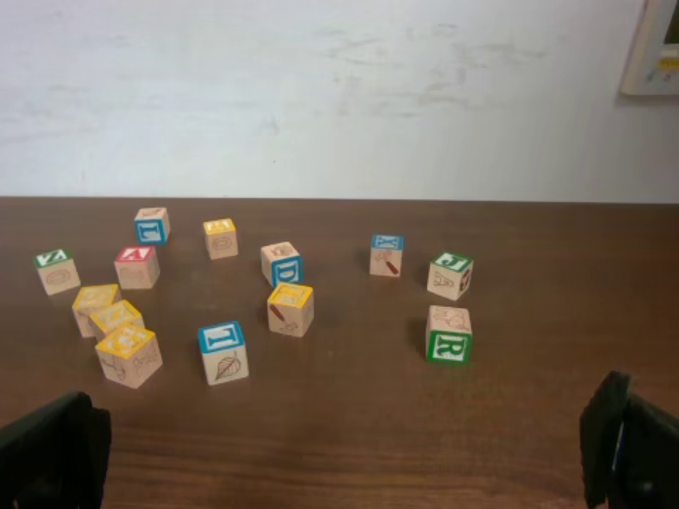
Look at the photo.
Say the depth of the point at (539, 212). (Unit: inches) ~23.6 inches.
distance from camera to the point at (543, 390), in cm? ~33.0 centimetres.
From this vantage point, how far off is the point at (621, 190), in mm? ~629 millimetres.
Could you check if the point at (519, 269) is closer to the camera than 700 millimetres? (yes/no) Yes.
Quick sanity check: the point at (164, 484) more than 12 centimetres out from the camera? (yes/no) Yes.
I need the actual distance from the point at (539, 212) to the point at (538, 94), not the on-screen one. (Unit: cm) ~14.7 centimetres.
